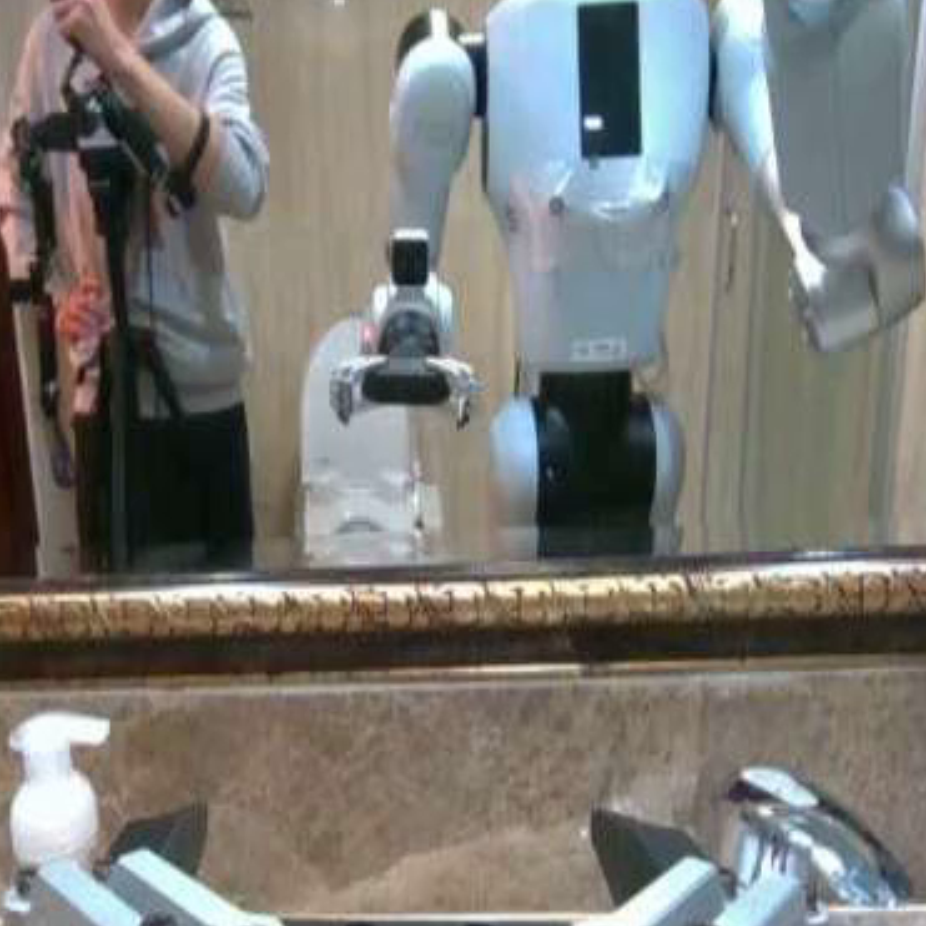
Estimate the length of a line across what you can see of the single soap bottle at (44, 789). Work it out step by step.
Physical size: about 3.2 cm
Edges: (17, 789), (96, 791)
Apparent size = sqrt((96 - 17)^2 + (791 - 789)^2) = 79 px
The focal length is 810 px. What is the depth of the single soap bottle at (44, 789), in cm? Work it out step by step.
Depth = focal length * physical size / apparent size = 810 * 3.2 / 79 = 32.8 cm
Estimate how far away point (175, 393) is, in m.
1.323
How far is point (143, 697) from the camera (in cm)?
41.8
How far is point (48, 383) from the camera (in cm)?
145.9
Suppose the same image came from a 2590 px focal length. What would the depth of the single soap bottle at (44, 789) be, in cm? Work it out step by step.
Depth = focal length * physical size / apparent size = 2590 * 3.2 / 79 = 104.9 cm
